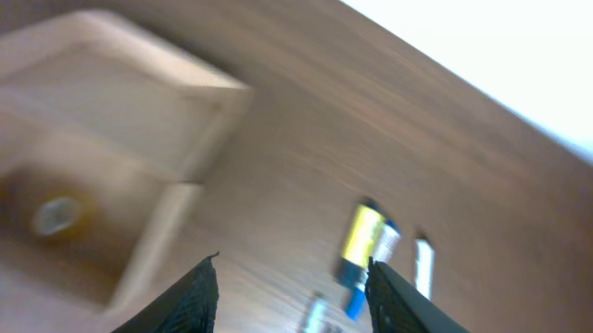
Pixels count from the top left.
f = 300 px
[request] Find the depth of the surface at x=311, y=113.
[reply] Somewhere near 42.3 centimeters.
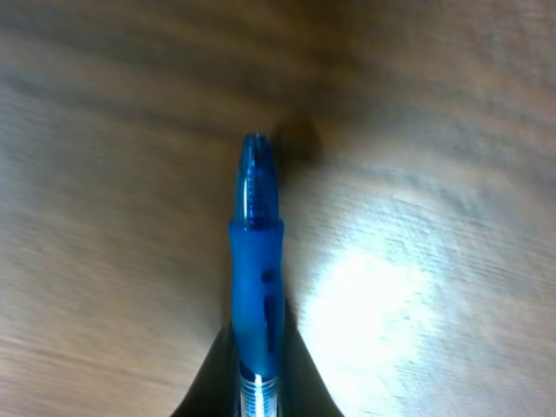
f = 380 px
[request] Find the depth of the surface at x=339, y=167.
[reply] Somewhere near 7.7 centimeters.
